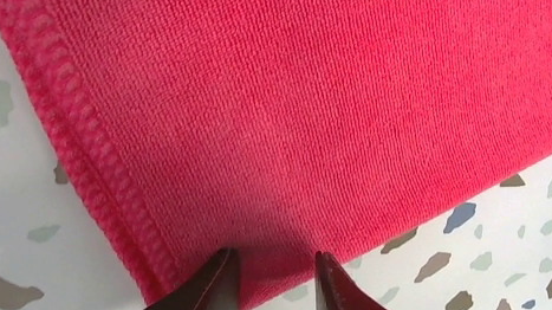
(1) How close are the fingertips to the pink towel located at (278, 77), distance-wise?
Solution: Looks like 0.057 m.
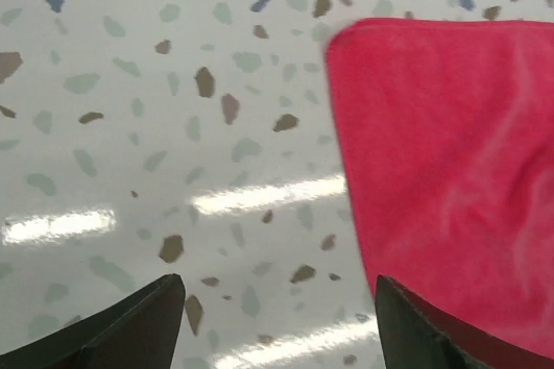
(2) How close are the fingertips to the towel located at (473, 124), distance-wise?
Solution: Looks like 0.253 m.
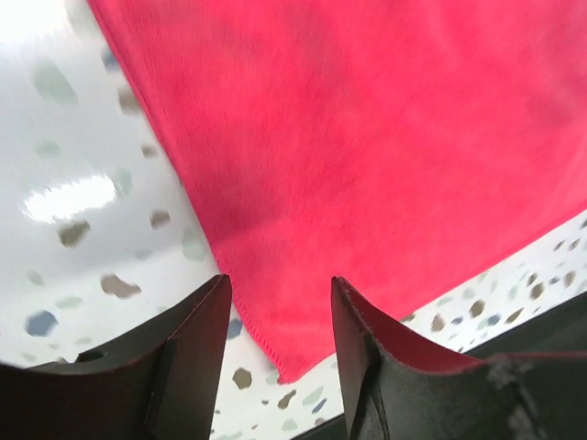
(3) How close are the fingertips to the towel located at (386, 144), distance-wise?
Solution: Looks like 0.101 m.
